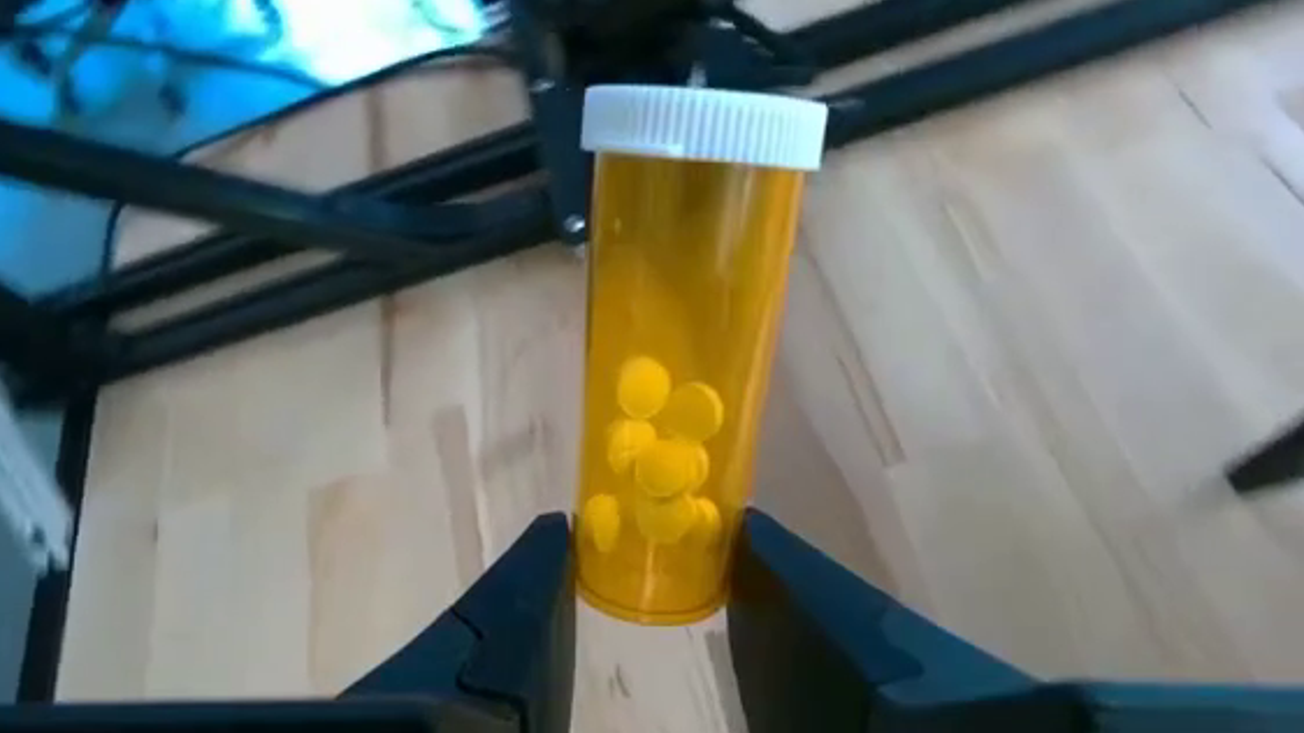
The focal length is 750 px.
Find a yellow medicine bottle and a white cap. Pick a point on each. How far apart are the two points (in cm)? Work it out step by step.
Yellow medicine bottle: pixel (708, 154), depth ≈ 8.0 cm
White cap: pixel (662, 121), depth ≈ 8.0 cm
Gap across the image ≈ 0.6 cm
Depth gap = 8.0 − 8.0 = 0.0 cm
Total distance = √(gap across the image² + depth gap²) = √(0.6² + 0.0²) = 0.6 cm
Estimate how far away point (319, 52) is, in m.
0.522
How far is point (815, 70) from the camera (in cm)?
39.4
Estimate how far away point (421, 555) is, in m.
0.344
